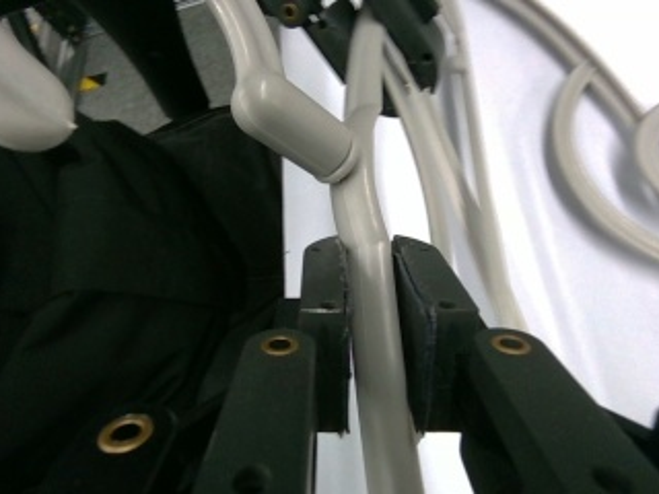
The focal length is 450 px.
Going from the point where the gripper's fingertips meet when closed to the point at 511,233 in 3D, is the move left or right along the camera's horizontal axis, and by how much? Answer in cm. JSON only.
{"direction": "right", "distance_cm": 8.1}

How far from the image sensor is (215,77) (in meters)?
1.210

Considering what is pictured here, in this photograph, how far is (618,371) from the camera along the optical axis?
0.620 feet

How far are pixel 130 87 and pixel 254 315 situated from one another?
1.239 m

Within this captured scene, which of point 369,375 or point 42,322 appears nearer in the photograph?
point 369,375

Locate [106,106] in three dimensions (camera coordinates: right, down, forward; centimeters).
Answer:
(-67.4, -42.6, 133.9)

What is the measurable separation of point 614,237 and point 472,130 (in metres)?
0.087

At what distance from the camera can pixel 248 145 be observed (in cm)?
39.8

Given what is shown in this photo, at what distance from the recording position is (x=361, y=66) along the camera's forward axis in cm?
10.6

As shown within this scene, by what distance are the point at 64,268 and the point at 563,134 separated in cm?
29.4

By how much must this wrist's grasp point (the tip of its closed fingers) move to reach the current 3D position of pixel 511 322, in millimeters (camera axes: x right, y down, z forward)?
(73, 25, 88)

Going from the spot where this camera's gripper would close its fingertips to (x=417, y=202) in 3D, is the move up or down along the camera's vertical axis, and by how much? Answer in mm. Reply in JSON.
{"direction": "up", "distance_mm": 32}

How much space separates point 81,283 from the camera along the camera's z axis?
0.900 feet

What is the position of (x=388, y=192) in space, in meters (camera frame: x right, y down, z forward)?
(0.032, -0.030, 0.243)

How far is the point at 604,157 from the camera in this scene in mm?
220

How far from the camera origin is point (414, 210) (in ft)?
0.771

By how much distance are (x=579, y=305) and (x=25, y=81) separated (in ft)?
0.717

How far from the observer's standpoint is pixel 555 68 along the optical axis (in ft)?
0.795

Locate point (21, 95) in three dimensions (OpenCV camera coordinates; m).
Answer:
(-0.072, -0.035, 0.104)

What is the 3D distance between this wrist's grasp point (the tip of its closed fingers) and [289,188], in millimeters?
157

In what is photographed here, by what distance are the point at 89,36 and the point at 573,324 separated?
1685 mm

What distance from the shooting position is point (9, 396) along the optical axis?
0.249 metres

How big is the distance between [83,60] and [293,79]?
138.8cm

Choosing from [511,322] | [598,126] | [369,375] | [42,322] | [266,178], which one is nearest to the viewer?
[369,375]

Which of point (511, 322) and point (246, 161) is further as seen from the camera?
point (246, 161)

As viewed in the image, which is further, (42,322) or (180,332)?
(180,332)

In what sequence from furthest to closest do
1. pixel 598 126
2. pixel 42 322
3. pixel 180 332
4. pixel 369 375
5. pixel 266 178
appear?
pixel 266 178
pixel 180 332
pixel 42 322
pixel 598 126
pixel 369 375
